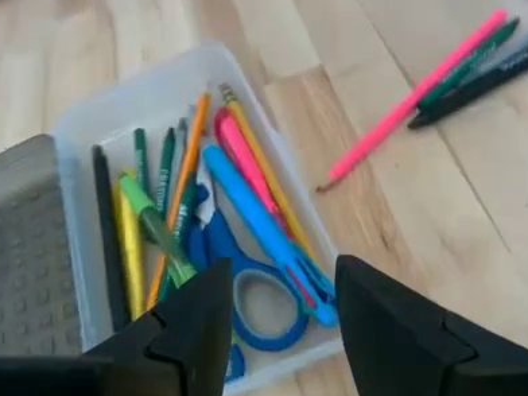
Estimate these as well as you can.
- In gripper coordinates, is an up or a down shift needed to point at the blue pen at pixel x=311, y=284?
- down
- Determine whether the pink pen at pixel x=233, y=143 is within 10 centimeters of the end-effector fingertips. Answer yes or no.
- no
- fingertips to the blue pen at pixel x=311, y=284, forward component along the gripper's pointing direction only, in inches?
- 3.8 inches
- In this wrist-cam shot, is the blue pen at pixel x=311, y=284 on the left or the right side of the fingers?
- right
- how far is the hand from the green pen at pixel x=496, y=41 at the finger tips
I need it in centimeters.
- 25.0 centimeters
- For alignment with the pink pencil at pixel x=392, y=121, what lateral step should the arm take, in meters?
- right 0.078 meters
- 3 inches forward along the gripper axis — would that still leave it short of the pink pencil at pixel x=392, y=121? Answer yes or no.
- yes
